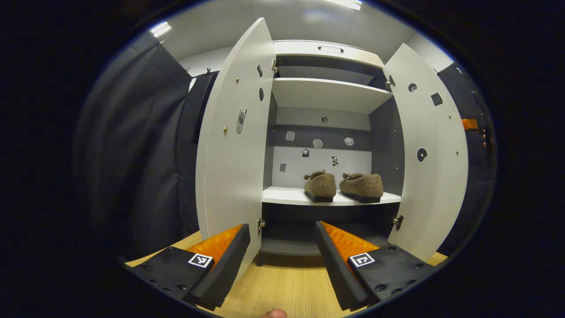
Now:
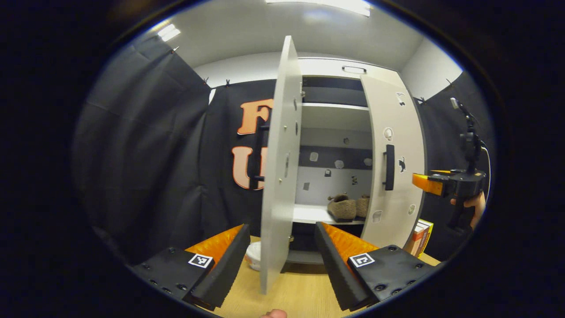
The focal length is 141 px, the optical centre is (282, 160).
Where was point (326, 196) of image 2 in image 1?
[303, 175]
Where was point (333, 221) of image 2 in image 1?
[310, 202]
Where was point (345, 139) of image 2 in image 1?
[324, 118]
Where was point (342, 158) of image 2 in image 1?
[320, 137]
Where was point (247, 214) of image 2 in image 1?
hidden
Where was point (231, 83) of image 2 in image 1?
[211, 71]
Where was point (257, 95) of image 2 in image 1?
hidden
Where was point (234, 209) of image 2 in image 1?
hidden
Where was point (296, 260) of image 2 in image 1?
[273, 250]
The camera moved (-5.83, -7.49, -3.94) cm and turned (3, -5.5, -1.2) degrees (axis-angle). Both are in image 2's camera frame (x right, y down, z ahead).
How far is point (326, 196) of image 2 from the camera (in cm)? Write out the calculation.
In image 1: (303, 175)
Lens distortion: too large to triangulate
Estimated depth ≈ 69.2 cm
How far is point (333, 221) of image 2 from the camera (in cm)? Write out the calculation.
In image 1: (310, 202)
Lens distortion: too large to triangulate
Estimated depth ≈ 41.2 cm
